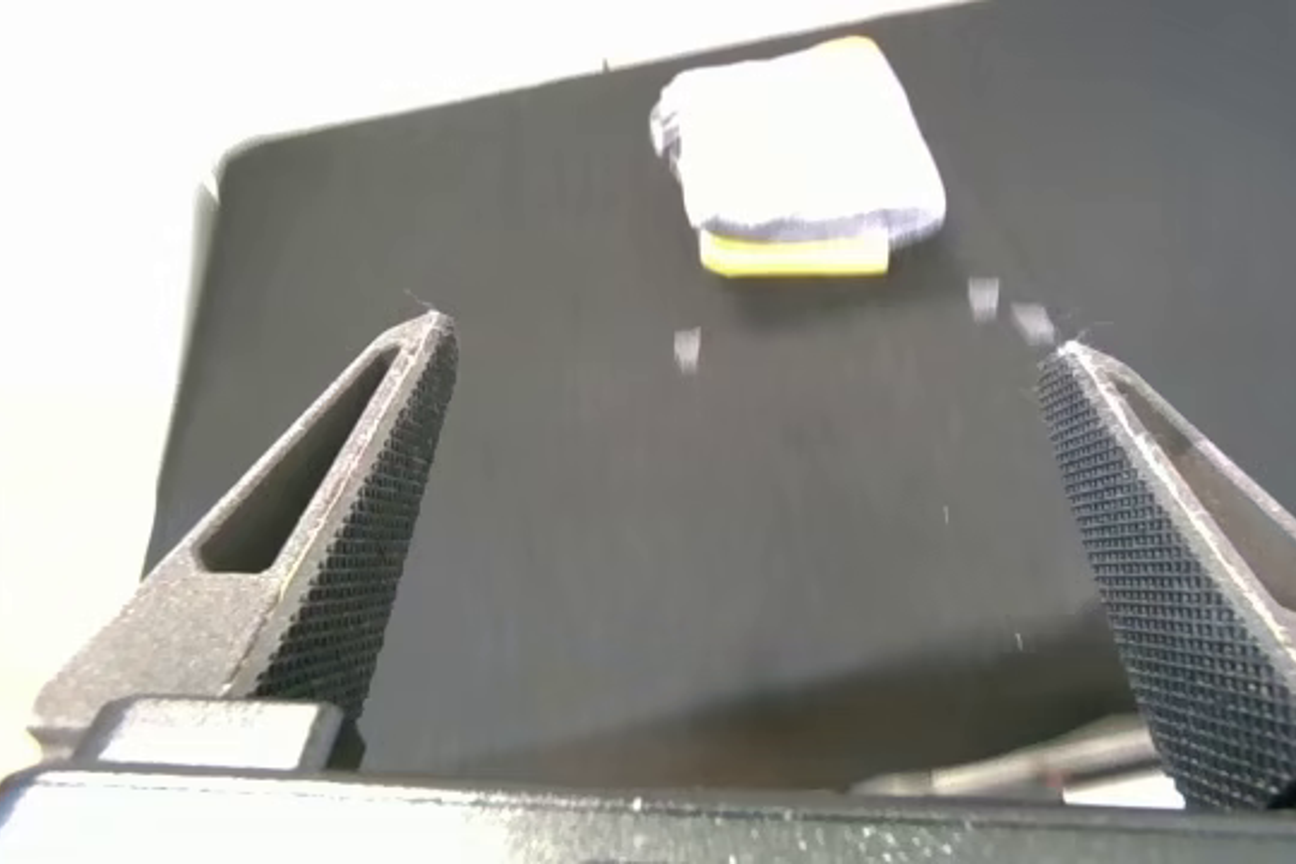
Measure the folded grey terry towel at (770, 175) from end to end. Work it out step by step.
True span ≈ 18.1 cm
Endpoints: (683, 194), (925, 142)
Apparent span = √((925 − 683)² + (194 − 142)²) = 248 px
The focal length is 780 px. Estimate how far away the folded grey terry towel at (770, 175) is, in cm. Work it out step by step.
Depth = focal length × true span / apparent span = 780 × 18.1 / 248 = 56.9 cm
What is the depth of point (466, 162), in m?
0.706
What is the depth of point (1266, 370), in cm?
48.9
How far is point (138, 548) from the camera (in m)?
0.471
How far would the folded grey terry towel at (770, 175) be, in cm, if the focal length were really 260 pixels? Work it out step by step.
Depth = focal length × true span / apparent span = 260 × 18.1 / 248 = 19.0 cm
